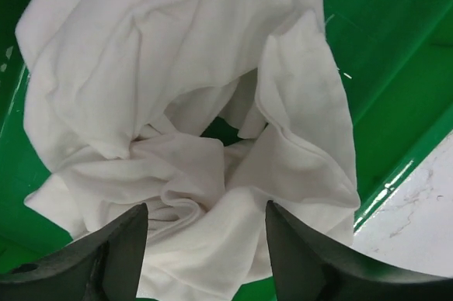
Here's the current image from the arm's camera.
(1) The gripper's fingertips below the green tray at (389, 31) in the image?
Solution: yes
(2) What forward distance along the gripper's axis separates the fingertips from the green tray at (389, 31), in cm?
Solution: 11.2
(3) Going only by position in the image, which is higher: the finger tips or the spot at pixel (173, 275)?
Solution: the finger tips
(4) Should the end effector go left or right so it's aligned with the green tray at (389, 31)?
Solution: right
